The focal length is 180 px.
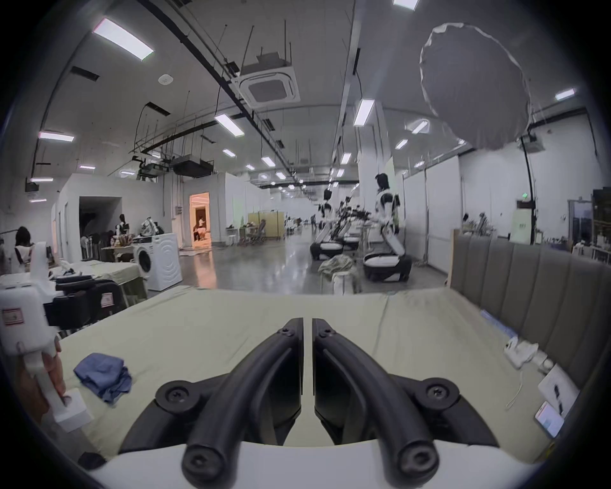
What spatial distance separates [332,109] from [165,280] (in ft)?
23.96

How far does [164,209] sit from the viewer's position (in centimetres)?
607.9

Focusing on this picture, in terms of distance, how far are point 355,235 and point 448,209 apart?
10.873 ft

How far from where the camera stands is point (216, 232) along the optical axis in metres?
7.03

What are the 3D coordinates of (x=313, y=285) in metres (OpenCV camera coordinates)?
(0.119, 0.597, 2.595)

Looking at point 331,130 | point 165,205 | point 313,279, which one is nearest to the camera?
point 313,279

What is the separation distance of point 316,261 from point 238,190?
18.772 ft

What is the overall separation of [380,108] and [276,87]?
16.035 ft

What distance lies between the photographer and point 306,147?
8.40 m

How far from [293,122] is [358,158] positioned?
3218mm

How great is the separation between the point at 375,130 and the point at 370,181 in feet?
6.44

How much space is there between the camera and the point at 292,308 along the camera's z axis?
34.99 inches

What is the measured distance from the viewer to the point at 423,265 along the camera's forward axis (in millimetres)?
2948

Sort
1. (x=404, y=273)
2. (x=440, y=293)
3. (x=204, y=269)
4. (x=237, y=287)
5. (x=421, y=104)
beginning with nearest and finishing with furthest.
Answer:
(x=440, y=293)
(x=404, y=273)
(x=237, y=287)
(x=204, y=269)
(x=421, y=104)

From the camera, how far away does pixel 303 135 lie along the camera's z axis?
7.53 metres

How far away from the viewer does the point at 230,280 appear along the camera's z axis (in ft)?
9.64

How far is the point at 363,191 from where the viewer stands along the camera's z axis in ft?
18.92

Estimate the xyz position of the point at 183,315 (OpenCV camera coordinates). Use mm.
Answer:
(-628, 364, 749)

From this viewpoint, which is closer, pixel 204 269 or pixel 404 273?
pixel 404 273

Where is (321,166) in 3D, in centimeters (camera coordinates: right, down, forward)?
(81.9, -399.6, 864.6)

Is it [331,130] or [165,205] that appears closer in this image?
[165,205]

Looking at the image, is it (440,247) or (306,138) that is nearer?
(440,247)

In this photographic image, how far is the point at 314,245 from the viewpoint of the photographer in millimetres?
4043
